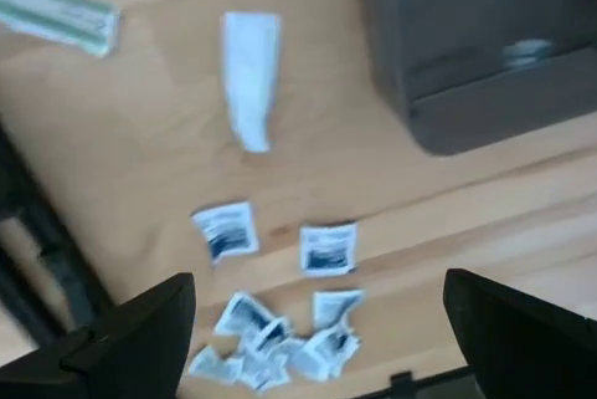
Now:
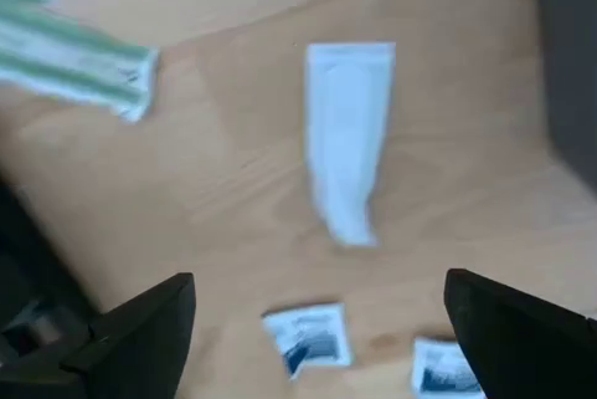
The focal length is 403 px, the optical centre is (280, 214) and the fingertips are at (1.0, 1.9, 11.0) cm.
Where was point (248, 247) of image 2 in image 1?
[182, 159]
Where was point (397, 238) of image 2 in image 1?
[286, 150]
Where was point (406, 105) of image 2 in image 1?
[288, 57]
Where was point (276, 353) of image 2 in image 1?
[201, 243]
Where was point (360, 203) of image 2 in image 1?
[260, 124]
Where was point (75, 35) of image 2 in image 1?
out of view
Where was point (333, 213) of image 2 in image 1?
[242, 132]
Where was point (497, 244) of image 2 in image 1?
[348, 154]
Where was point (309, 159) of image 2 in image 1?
[226, 92]
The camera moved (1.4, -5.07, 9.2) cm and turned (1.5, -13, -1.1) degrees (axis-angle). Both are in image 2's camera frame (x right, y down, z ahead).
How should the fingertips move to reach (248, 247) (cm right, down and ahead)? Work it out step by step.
In image 1: (182, 159)
Lens distortion: small
With the camera's turn undone = (182, 159) rotated by (-1.5, 13, 1.1) degrees = (276, 170)
Shift in y = 170 - 247 = -77 px
Pixels from centre = 170 - 214 = -44 px
Depth = (focal length × move down - pixels from centre × move ahead) / shift = (403 × (-5.07) - (-44) × 9.2) / (-77) = (-2043.21 - (-404.8)) / (-77) = -1638.41 / (-77) = 21.3 cm
Right of the camera = (x - centre x) × depth / focal length = (248 - 280) × 21.3 / 403 = -1.7 cm
Down from the camera = (y - centre y) × depth / focal length = (247 - 214) × 21.3 / 403 = 1.7 cm
Offset = (right, down, depth) - fingertips = (-1.7, 1.7, 21.3) - (1.0, 1.9, 11.0) = (-2.7, -0.2, 10.3) cm
Between the fingers? no
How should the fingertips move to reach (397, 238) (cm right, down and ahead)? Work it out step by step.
In image 1: (286, 150)
Lens distortion: small
With the camera's turn undone = (286, 150) rotated by (-1.5, 13, 1.1) degrees = (380, 160)
Shift in y = 160 - 238 = -78 px
Pixels from centre = 160 - 214 = -54 px
Depth = (focal length × move down - pixels from centre × move ahead) / shift = (403 × (-5.07) - (-54) × 9.2) / (-78) = (-2043.21 - (-496.8)) / (-78) = -1546.41 / (-78) = 19.8 cm
Right of the camera = (x - centre x) × depth / focal length = (397 - 280) × 19.8 / 403 = 5.7 cm
Down from the camera = (y - centre y) × depth / focal length = (238 - 214) × 19.8 / 403 = 1.2 cm
Offset = (right, down, depth) - fingertips = (5.7, 1.2, 19.8) - (1.0, 1.9, 11.0) = (4.7, -0.7, 8.8) cm
Between the fingers? no
